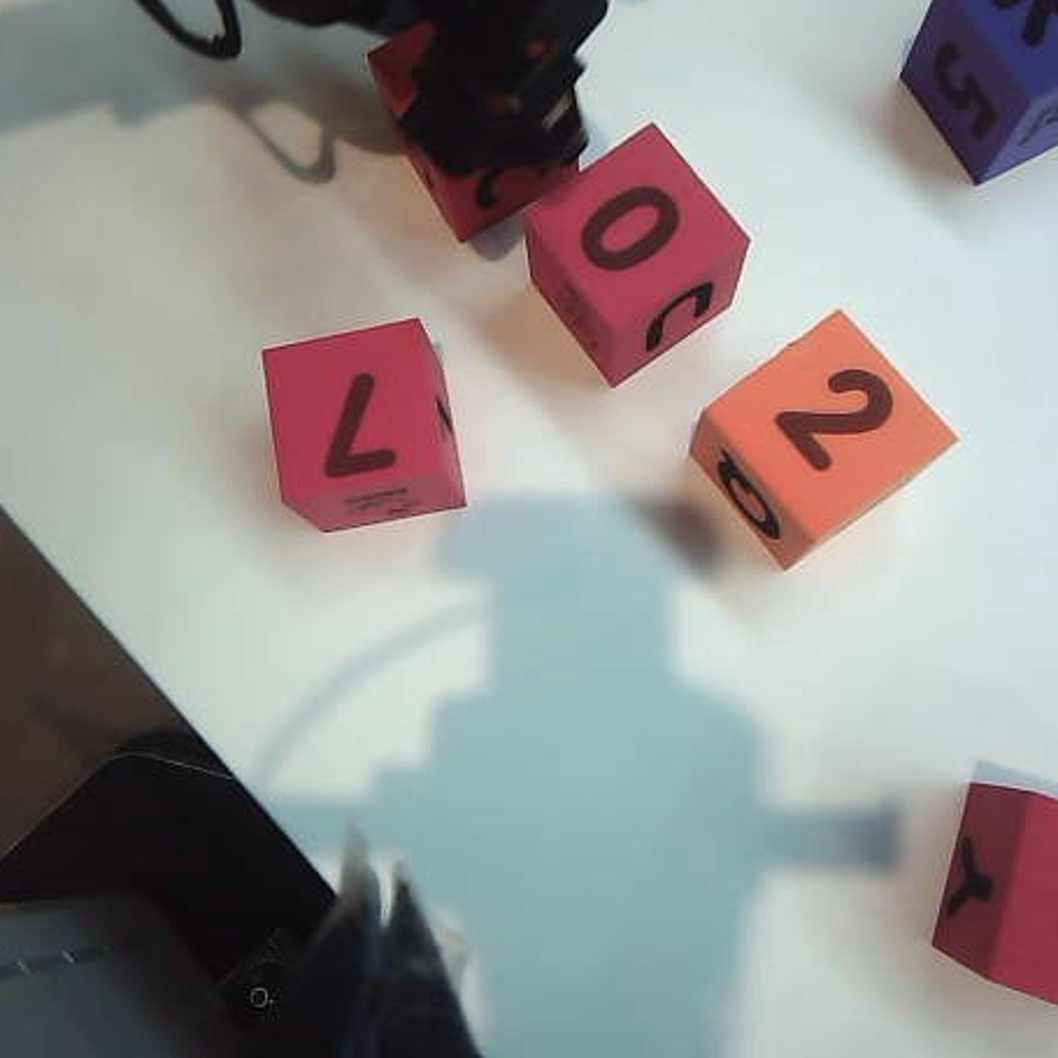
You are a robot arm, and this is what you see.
is the orange block seen at (821, 431) thinner than 40 millimeters across
(Y/N) -> N
Judging by the image, how wide do you think the red block seen at (361, 417) is? -> The red block seen at (361, 417) is roughly 54 millimeters across.
Estimate how far the purple cube seen at (1038, 36) lies from the red block seen at (361, 417) in the physical scene. -> The vector from the red block seen at (361, 417) to the purple cube seen at (1038, 36) has a length of 236 millimeters.
The red cube seen at (635, 245) and the orange block seen at (821, 431): distance? -> The distance of the red cube seen at (635, 245) from the orange block seen at (821, 431) is about 79 millimeters.
Could you estimate how far the red block seen at (361, 417) is from the camera? -> From the lens, the red block seen at (361, 417) is about 319 millimeters away.
